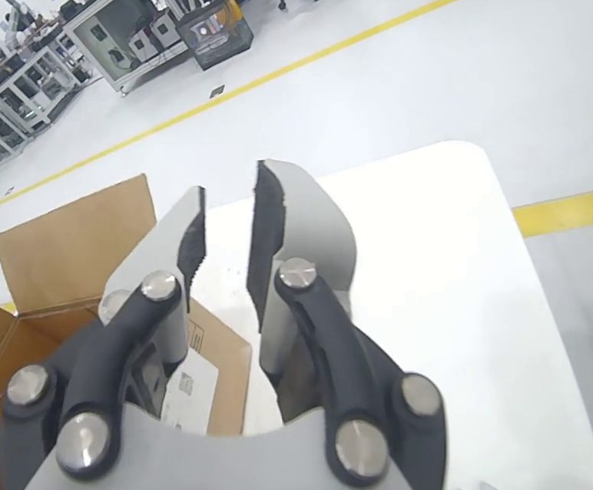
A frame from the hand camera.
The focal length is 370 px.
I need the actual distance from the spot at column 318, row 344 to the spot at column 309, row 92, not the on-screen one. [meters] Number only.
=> 2.232
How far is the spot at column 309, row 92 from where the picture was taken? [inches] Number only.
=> 83.1
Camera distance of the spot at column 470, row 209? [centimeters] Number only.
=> 50.2
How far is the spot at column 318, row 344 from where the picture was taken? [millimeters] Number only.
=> 79
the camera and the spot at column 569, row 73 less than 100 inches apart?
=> yes
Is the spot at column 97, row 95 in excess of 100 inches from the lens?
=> yes
